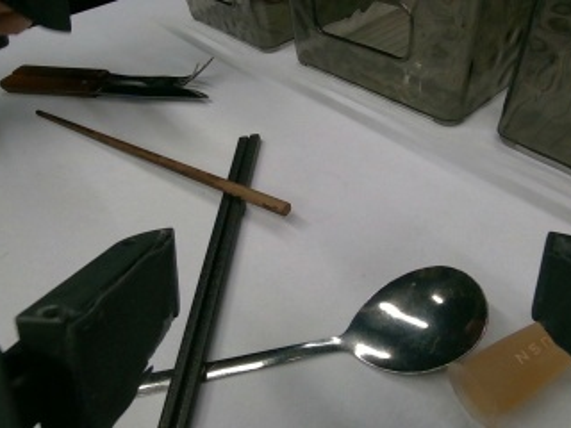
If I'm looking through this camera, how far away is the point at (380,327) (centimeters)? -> The scene depth at the point at (380,327) is 13.5 cm.
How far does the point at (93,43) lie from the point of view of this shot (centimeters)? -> Measured from the camera, the point at (93,43) is 41.5 cm away.
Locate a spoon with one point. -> (420,321)
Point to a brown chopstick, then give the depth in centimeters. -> (159,161), 23.9 cm
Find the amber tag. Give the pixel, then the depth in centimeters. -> (511,366), 11.4 cm
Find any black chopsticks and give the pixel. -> (215,268)
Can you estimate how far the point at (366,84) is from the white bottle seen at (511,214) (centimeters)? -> I don't see a white bottle.
